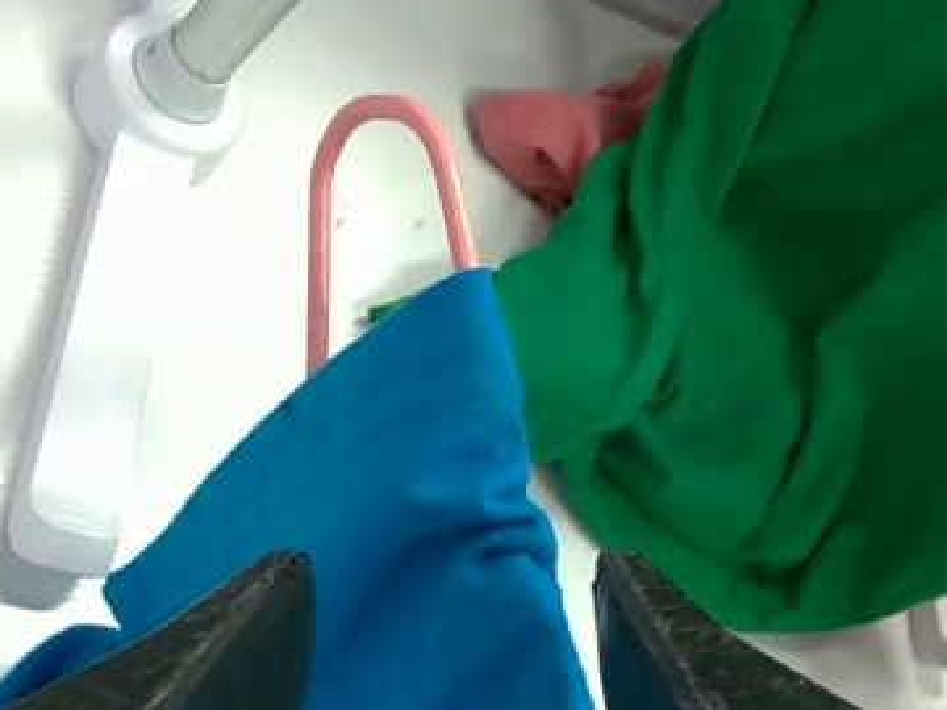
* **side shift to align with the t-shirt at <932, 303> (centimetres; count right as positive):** 21.3
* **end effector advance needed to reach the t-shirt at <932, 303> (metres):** 0.275
